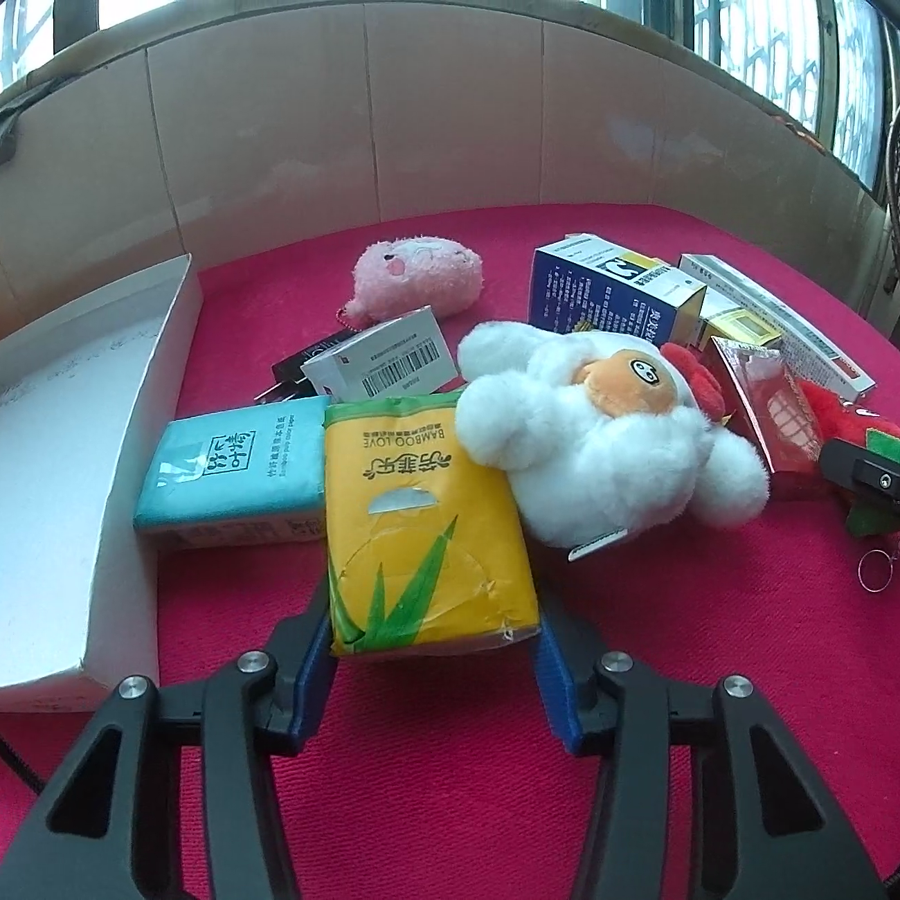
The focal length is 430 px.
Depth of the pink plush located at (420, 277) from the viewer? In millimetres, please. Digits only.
204
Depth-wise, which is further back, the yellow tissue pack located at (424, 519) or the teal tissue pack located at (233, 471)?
teal tissue pack
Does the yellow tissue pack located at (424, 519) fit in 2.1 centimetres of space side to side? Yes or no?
No
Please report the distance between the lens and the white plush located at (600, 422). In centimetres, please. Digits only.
9.9
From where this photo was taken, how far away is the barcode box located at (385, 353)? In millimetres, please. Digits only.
154
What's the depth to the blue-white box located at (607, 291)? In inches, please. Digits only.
6.8
